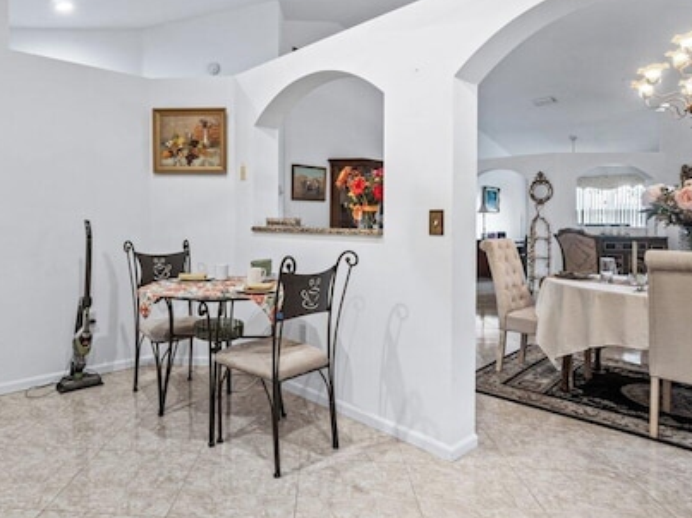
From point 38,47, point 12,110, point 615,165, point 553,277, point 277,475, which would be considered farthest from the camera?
point 615,165

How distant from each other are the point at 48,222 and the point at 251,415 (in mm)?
1891

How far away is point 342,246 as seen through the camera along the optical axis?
2.93m

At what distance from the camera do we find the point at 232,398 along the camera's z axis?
3130mm

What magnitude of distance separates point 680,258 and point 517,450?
1233mm

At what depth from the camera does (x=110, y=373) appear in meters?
3.52

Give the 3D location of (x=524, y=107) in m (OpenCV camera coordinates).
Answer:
(2.68, -2.35, 7.69)

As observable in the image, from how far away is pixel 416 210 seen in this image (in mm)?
2543

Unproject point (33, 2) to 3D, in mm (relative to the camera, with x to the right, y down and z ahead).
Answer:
(-2656, -2180, 3741)

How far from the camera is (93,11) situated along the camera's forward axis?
4032mm

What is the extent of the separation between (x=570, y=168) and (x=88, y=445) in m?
8.05

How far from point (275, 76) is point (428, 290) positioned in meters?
1.82

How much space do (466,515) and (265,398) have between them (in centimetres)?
146

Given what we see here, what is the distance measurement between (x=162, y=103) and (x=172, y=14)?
132 cm

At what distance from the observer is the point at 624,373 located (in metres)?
3.92

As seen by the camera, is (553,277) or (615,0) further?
(615,0)

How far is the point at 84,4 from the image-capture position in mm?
3866

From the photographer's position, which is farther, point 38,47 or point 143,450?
point 38,47

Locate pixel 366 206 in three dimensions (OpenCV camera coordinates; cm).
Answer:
(11, -31, 288)

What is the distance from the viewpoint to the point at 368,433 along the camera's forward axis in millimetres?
2758

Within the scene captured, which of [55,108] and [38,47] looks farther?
[38,47]

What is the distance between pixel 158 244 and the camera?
3.70m

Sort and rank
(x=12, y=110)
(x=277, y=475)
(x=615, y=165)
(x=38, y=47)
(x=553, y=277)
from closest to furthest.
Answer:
(x=277, y=475) < (x=12, y=110) < (x=553, y=277) < (x=38, y=47) < (x=615, y=165)
